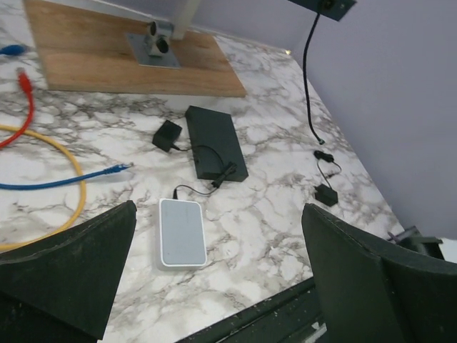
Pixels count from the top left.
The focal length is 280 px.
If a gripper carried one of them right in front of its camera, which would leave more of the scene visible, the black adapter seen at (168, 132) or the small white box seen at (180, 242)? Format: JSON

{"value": "the black adapter"}

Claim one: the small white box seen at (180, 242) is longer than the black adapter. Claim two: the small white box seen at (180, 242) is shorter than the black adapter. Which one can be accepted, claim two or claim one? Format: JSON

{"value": "claim one"}

